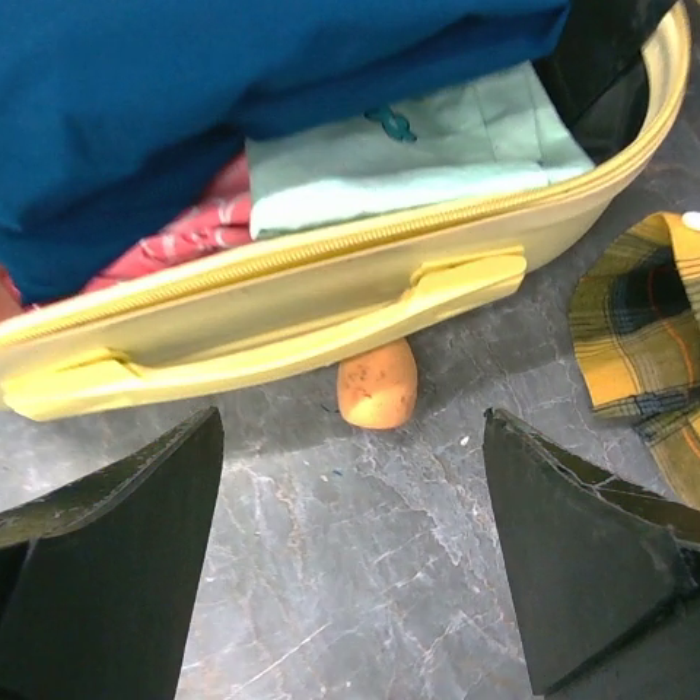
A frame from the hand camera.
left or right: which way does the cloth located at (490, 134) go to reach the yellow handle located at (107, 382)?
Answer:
left
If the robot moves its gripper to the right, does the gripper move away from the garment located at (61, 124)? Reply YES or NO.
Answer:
YES
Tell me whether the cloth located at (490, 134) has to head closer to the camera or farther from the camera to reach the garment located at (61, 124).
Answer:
closer
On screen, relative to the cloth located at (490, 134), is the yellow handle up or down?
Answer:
down
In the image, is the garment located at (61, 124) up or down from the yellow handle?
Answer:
up
